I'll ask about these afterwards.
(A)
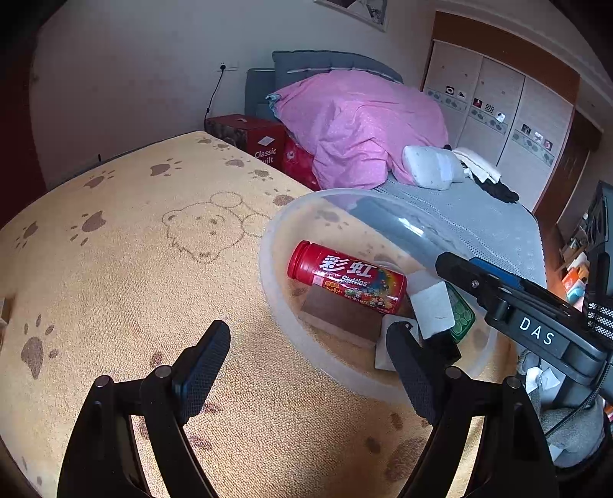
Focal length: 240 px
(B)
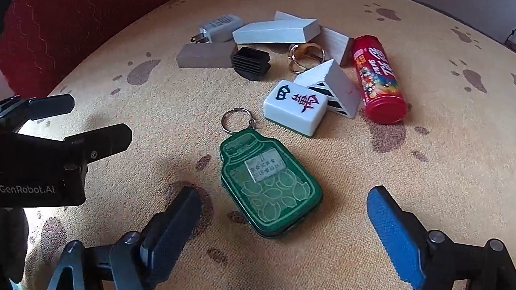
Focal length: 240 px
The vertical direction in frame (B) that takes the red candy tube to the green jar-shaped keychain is down.
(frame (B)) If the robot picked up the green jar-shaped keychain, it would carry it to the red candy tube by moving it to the right in the frame.
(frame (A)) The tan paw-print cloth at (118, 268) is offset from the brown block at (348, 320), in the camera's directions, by 20 cm to the left, 4 cm up and 0 cm forward.
